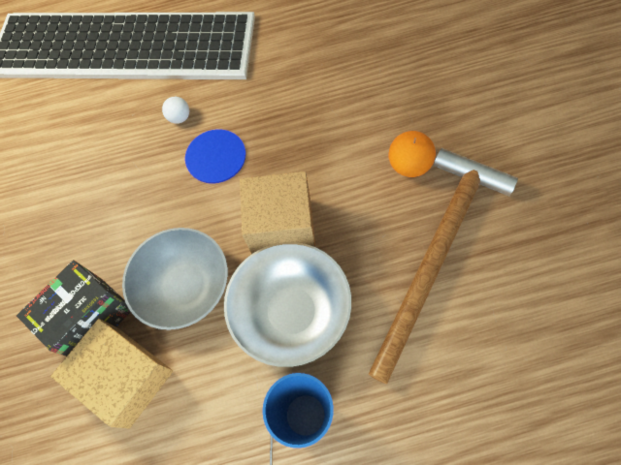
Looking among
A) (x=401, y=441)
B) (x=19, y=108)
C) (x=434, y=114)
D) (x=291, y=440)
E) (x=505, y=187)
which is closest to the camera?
(x=291, y=440)

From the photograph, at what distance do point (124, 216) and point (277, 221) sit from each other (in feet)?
0.834

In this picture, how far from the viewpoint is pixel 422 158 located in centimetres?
68.9

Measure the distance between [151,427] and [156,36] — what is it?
0.603 meters

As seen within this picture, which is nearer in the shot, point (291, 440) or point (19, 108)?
point (291, 440)

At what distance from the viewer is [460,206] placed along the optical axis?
687mm

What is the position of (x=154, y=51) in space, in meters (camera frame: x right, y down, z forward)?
(-0.251, -0.292, 0.838)

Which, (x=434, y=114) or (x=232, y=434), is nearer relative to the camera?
(x=232, y=434)

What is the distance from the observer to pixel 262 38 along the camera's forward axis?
0.855 m

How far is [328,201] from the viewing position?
0.732 m

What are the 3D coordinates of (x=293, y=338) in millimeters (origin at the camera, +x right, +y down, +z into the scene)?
(-21, 134, 657)

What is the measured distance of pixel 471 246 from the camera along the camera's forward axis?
691 mm

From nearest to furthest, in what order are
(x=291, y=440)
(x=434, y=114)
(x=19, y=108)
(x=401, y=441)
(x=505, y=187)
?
1. (x=291, y=440)
2. (x=401, y=441)
3. (x=505, y=187)
4. (x=434, y=114)
5. (x=19, y=108)

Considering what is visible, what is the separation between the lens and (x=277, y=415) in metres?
0.576

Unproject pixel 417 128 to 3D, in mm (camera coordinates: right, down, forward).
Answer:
(158, -154, 767)

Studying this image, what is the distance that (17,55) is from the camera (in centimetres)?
85.7

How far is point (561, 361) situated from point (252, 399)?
0.376 metres

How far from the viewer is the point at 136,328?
0.681 m

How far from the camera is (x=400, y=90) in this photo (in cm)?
79.5

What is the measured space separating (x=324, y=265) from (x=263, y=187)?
12.6 cm

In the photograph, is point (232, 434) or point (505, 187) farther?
point (505, 187)

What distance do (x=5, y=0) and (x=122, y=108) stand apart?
35.1 cm

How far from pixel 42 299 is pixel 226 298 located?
0.712 feet
